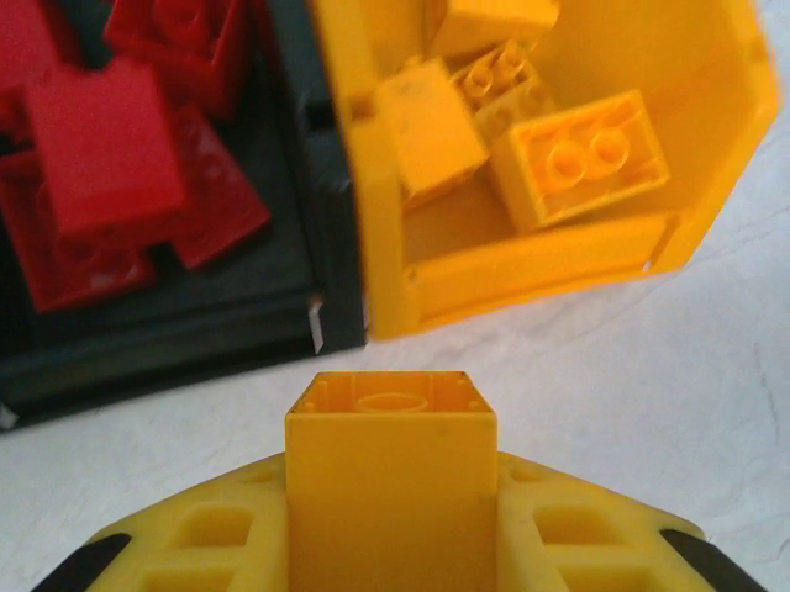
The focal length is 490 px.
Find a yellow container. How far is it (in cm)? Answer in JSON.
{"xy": [451, 259], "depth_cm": 14.7}
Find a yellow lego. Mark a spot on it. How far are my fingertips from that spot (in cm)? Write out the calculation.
Where the fingertips would meet: at (392, 480), depth ≈ 9.3 cm
Yellow lego: at (563, 165), depth ≈ 15.5 cm
Ahead = object depth - fingertip depth = 15.5 - 9.3 = 6.2 cm
Right of the fingertips ≈ 5.6 cm
Down from the fingertips ≈ -7.8 cm
Total distance = √(ahead² + right² + down²) = √(6.2² + 5.6² + (-7.8)²) = 11.4 cm
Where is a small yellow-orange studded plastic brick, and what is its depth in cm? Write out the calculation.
Pixel: (464, 27)
Opposite edges: (426, 28), (552, 28)
Apparent size = 552 - 426 = 126 px
True size ≈ 4.7 cm
Depth = focal length · true size / apparent size = 490 · 4.7 / 126 = 18.3 cm
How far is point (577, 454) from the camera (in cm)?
19.7
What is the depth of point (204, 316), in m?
0.136
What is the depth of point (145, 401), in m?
0.173
